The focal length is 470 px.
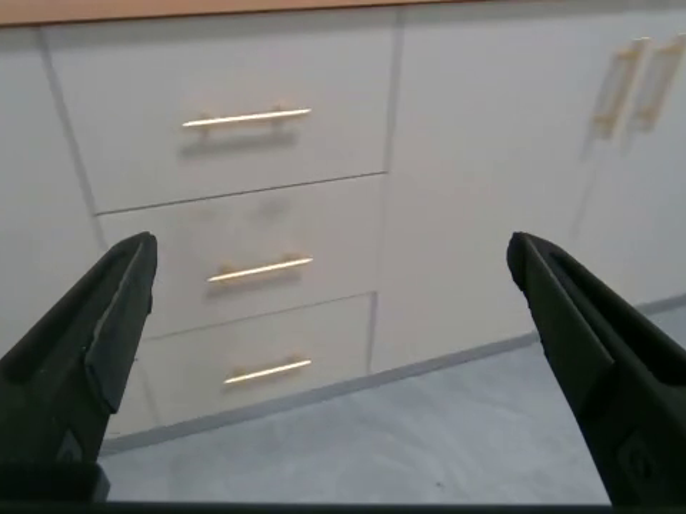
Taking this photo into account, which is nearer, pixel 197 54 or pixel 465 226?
pixel 197 54

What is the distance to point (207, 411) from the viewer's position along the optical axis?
0.89m

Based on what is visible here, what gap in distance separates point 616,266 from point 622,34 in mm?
578

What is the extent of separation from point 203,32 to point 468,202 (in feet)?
1.71

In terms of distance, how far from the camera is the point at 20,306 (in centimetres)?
61.0

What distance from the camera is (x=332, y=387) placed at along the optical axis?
38.73 inches

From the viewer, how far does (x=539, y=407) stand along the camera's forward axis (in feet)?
3.19

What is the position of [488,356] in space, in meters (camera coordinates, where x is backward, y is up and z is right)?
(-1.076, -0.222, 0.321)

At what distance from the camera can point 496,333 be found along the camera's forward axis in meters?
1.14

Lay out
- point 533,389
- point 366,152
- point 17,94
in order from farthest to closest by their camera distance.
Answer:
point 533,389 > point 366,152 > point 17,94

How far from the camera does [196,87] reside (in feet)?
1.78

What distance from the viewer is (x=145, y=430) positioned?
0.86m

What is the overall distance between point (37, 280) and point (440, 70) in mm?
628

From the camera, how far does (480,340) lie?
1.13 metres

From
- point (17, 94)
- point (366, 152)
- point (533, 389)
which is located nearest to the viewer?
point (17, 94)

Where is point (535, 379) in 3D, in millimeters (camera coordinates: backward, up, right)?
(-1027, -259, 403)

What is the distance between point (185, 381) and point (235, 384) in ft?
0.33

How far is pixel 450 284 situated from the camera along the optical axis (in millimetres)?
955

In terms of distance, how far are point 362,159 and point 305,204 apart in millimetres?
108

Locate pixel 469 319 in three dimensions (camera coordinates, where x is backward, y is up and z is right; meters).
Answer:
(-1.054, -0.136, 0.274)

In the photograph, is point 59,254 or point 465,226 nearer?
point 59,254

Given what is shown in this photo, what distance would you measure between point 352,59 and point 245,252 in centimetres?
31.3

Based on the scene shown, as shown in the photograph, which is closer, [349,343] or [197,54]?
[197,54]
